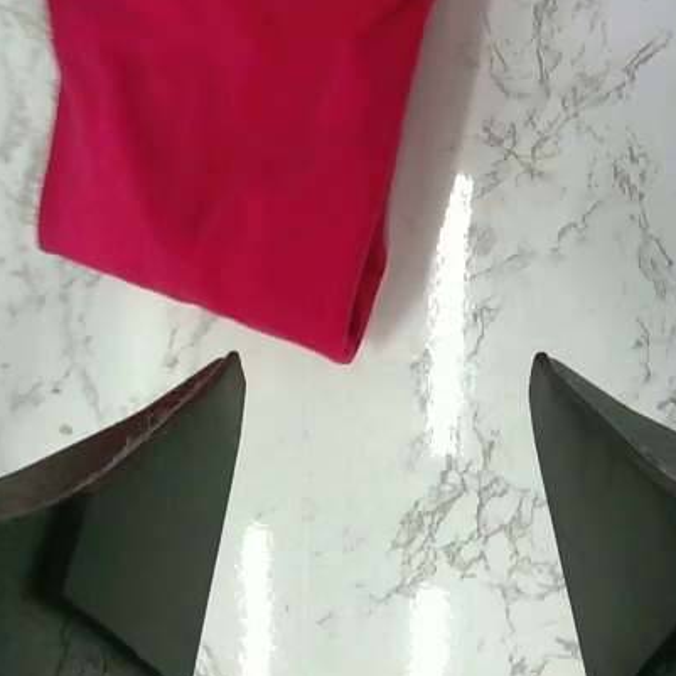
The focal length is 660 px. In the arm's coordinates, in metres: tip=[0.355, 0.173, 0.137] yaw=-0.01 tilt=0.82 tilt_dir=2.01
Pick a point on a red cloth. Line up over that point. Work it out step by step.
Red cloth: pixel (236, 21)
Spot straight below the gripper: (519, 293)
Offset right in the image ≈ -0.100 m
Offset up in the image ≈ 0.104 m
Image right, in the arm's axes = (cos(yaw), sin(yaw)) = (cos(-0.01), sin(-0.01)) = (1.000, -0.010)
Image up, in the arm's axes = (-sin(yaw), cos(yaw)) = (0.010, 1.000)
Move = offset right × image right + offset up × image up = -0.100 × (1.000, -0.010) + 0.104 × (0.010, 1.000) = (-0.099, 0.105) m
Target = tip + move = (0.355, 0.173) + (-0.099, 0.105) = (0.256, 0.278) m
Distance to move = √((-0.099)² + 0.105²) = 0.144 m
Lined up before the move (within 0.02 m)? 0.144 ≥ 0.02, so no
